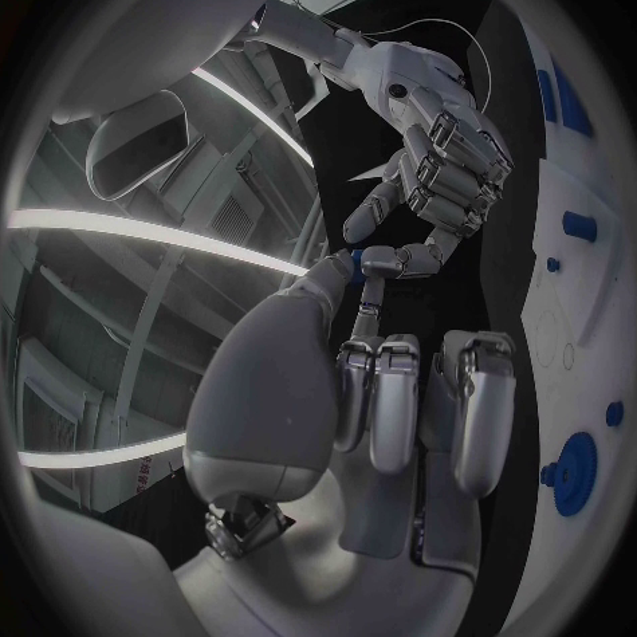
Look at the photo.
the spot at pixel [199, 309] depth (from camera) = 1.87 metres.
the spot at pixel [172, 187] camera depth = 1.41 metres.
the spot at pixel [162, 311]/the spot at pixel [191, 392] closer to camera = The spot at pixel [162, 311].
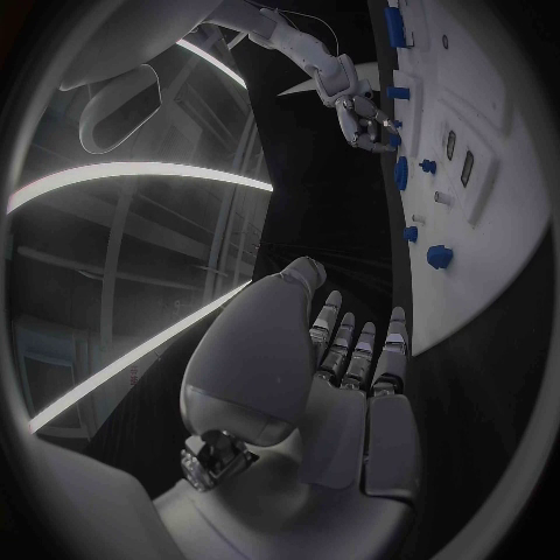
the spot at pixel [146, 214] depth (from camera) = 1.53 metres.
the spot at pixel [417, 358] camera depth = 0.16 metres.
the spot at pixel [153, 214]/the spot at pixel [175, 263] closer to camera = The spot at pixel [153, 214].
